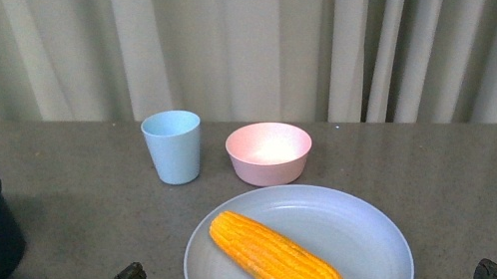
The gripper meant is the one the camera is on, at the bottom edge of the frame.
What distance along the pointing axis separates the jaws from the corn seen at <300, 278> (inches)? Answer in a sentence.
The forward offset of the corn seen at <300, 278> from the gripper's fingertips along the approach axis is 7.4 inches.

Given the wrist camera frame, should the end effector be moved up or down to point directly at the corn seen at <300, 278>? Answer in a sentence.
As shown by the wrist cam, the gripper reaches the corn seen at <300, 278> in aim by moving down.

